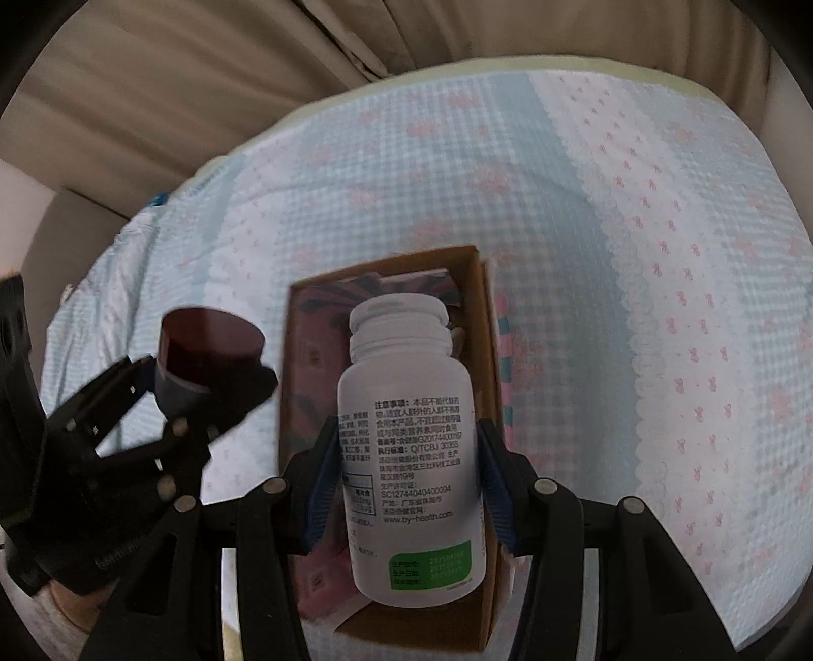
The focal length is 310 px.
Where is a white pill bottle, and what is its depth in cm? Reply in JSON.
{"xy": [408, 442], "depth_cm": 8.6}
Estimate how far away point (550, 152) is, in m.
0.304
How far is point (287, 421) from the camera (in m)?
0.220
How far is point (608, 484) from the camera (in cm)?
21.2
